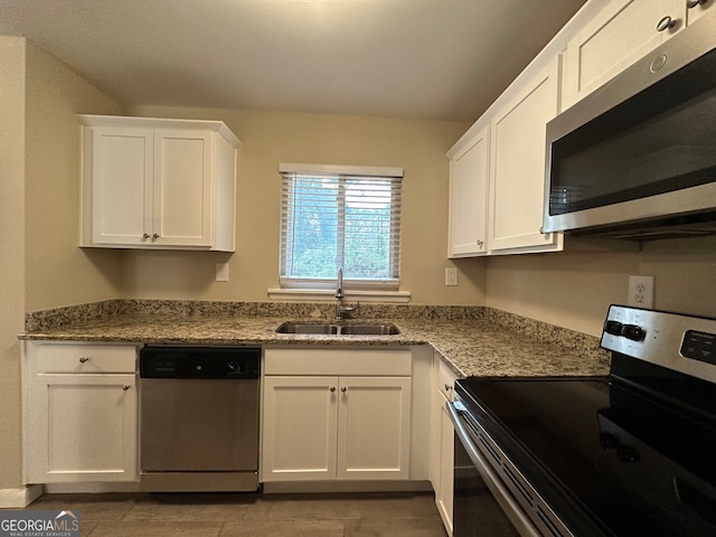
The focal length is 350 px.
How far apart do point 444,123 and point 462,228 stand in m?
0.85

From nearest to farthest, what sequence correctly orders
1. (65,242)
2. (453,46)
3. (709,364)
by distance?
(709,364)
(453,46)
(65,242)

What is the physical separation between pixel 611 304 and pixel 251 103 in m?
2.29

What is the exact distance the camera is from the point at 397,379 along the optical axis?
1828 millimetres

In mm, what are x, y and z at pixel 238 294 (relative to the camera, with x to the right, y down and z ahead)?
(-832, 184, 2420)

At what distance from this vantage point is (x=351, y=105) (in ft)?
7.48

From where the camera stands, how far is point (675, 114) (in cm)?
70

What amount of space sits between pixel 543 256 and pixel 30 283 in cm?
261

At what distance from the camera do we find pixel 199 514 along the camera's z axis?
173 centimetres

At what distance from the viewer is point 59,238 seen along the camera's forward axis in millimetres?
1910

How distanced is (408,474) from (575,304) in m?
1.20

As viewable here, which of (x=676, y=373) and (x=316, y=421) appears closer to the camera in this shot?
(x=676, y=373)

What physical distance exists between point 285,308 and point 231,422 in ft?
2.75

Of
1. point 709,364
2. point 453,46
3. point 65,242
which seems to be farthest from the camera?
point 65,242

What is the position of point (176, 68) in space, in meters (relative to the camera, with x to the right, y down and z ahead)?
(-1.00, -1.10, 1.91)

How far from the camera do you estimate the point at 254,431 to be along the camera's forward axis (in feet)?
5.80

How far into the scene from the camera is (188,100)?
228cm

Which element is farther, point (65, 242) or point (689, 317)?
point (65, 242)

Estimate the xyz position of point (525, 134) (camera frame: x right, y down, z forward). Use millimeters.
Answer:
(666, -533, 1381)

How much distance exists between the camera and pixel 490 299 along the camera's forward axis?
2424mm

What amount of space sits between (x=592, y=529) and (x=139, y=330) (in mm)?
2002

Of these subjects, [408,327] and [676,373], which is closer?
[676,373]

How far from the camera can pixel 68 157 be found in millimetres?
1950
